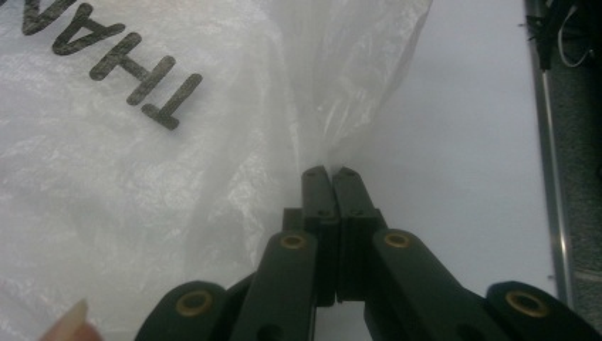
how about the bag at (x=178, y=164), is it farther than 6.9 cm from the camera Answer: yes
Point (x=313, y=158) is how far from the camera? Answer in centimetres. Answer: That's 12.3 cm.
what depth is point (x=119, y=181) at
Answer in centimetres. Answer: I'd say 12.9 cm.
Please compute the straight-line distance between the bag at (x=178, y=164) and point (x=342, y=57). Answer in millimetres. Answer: Estimated: 87 mm.
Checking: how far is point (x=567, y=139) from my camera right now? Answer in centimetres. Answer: 90.8 cm.
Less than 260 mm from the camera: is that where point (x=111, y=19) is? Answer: yes
